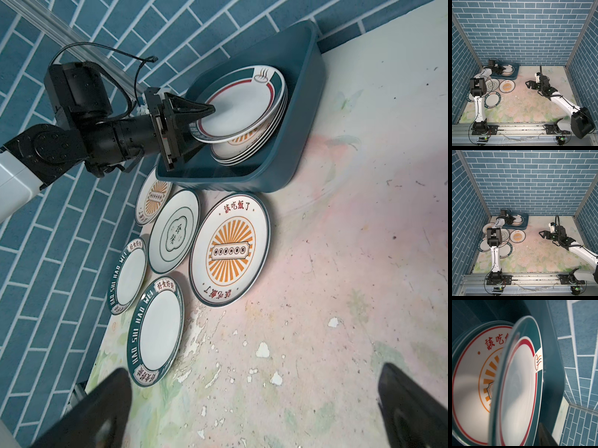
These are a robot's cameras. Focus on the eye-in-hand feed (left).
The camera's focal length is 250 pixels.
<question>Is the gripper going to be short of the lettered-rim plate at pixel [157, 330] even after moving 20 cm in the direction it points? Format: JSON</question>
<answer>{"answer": true}</answer>
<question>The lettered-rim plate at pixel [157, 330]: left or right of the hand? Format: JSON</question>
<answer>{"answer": "left"}</answer>
